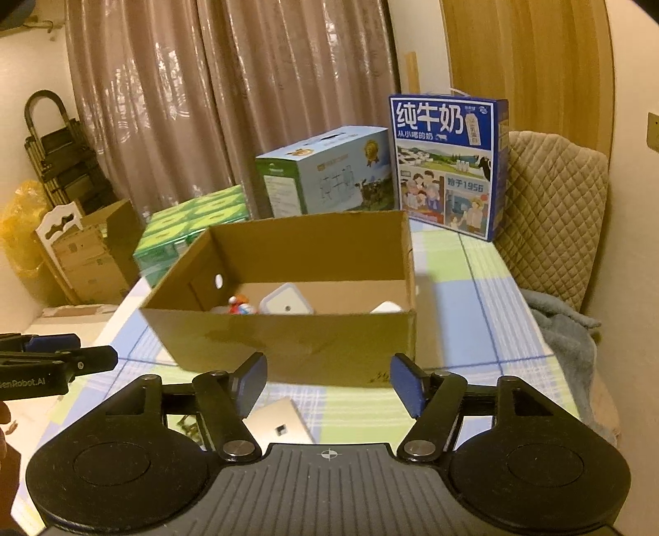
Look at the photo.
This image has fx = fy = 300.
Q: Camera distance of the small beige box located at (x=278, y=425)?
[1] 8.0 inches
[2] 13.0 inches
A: [2] 13.0 inches
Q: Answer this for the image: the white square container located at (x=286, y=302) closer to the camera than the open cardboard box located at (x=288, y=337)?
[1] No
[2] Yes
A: [1] No
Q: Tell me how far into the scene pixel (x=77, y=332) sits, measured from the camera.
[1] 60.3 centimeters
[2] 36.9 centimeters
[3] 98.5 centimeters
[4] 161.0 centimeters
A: [3] 98.5 centimeters
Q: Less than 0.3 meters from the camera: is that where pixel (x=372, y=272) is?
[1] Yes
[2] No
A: [2] No
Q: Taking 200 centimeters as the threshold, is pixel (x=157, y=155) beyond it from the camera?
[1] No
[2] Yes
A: [1] No
